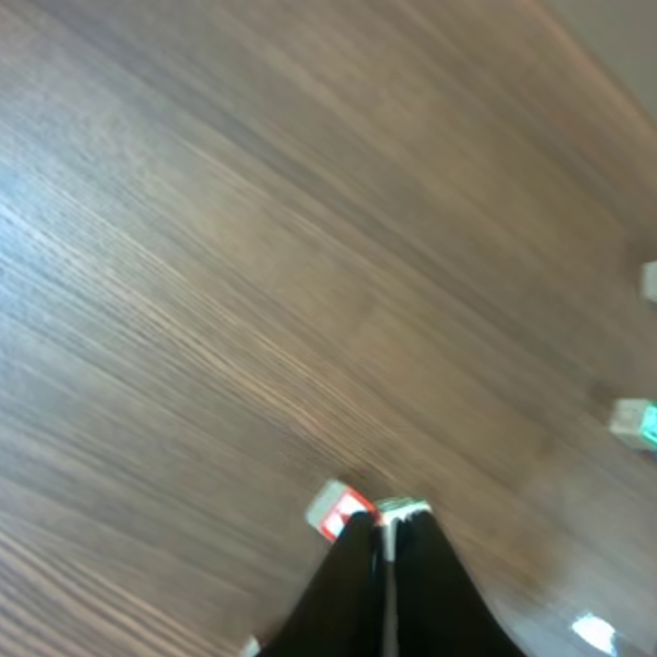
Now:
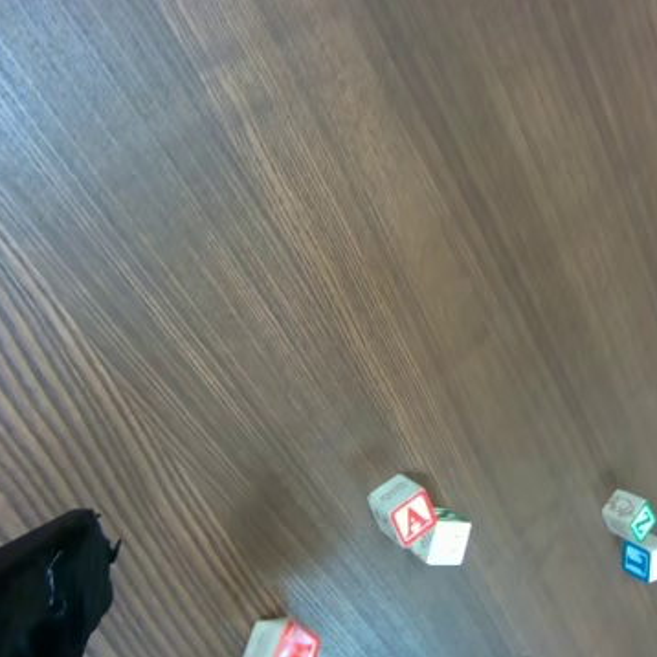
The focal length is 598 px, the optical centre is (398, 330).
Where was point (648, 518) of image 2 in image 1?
out of view
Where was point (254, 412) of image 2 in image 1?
[137, 481]
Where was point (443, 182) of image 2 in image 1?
[249, 171]
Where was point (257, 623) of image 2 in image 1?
out of view
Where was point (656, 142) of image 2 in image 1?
[492, 23]
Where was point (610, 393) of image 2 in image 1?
[560, 304]
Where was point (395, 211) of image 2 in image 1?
[206, 223]
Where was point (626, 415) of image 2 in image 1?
[593, 319]
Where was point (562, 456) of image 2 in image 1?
[530, 391]
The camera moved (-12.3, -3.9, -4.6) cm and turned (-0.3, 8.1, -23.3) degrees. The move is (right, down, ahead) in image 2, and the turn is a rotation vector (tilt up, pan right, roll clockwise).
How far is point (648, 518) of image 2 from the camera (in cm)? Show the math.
Same point in image 1: out of view, so can't triangulate
Estimated depth ≈ 50.9 cm
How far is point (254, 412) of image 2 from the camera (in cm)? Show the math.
Same point in image 1: (137, 481)
Lens distortion: small
Without the rotation = (137, 481) rotated by (0.3, -8.1, 23.3) degrees = (-11, 347)
Disparity in x = -11 - 254 = -265 px
Pixels from centre = -11 - 398 = -409 px
Depth = (focal length × move right - pixels from centre × move ahead) / disparity = (598 × (-12.3) - (-409) × (-4.6)) / (-265) = (-7355.4 - 1881.4) / (-265) = -9236.8 / (-265) = 34.9 cm
